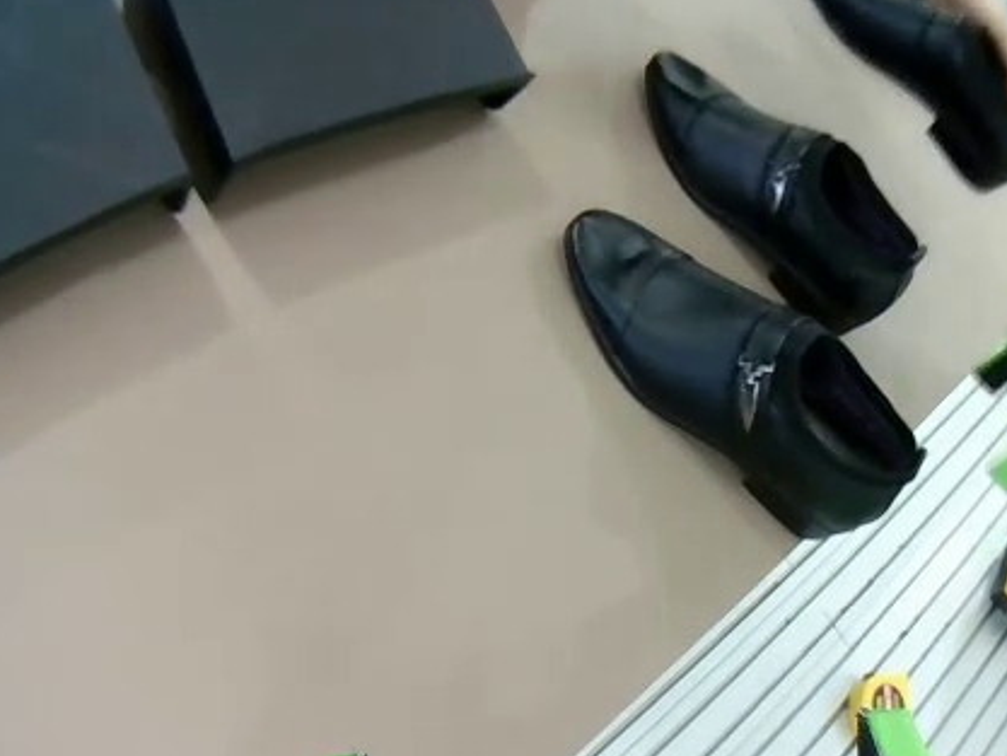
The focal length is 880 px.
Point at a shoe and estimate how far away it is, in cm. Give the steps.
Pixel: (725, 363)
Endpoints: (569, 227), (891, 500)
Size in pixels = √((891 − 569)² + (500 − 227)²) = 422 px
Real size ≈ 27.1 cm
Distance = focal length × real size / size in pixels = 880 × 27.1 / 422 = 56.5 cm
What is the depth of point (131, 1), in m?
0.450
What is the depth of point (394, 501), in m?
0.466
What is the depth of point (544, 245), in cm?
56.4
